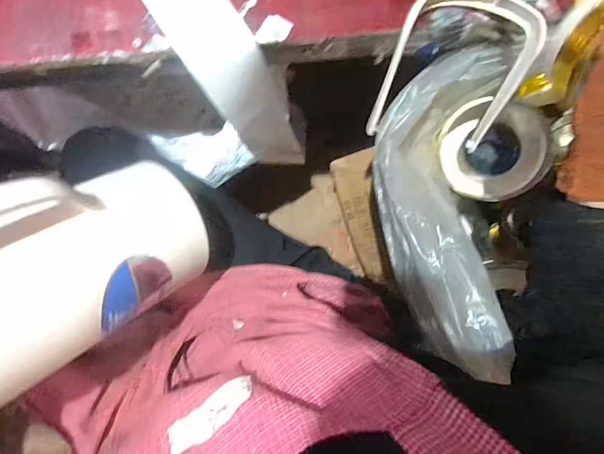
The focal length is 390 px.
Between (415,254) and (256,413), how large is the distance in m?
0.277

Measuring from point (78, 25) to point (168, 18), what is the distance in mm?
88

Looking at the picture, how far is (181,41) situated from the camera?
0.370m

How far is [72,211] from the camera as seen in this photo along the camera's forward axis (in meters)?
0.296

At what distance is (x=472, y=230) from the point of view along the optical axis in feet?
2.083

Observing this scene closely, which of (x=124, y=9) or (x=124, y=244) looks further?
(x=124, y=9)

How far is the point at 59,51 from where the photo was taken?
0.348m

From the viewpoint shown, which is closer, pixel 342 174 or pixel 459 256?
pixel 459 256

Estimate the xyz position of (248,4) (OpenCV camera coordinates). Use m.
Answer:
(-0.056, -0.233, 0.380)

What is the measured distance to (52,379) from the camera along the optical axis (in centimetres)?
42.4

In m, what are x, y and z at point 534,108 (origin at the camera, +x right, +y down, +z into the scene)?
(0.306, -0.159, 0.516)

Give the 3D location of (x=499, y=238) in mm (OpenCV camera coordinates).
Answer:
(280, 13, 572)

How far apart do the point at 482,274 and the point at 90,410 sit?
17.62 inches

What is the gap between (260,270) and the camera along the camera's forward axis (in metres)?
0.463

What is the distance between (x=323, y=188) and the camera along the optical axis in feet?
3.025

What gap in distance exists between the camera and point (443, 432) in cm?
20.1

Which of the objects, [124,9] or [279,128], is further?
[279,128]

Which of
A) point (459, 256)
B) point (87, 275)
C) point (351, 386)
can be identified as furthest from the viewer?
point (459, 256)

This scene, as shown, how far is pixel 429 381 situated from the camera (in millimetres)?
221

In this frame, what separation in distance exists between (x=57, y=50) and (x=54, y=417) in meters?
0.378

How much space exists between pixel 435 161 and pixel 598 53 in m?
0.245

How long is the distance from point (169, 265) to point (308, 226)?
597 mm

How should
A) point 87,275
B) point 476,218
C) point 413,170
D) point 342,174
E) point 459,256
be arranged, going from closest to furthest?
point 87,275 → point 459,256 → point 413,170 → point 476,218 → point 342,174
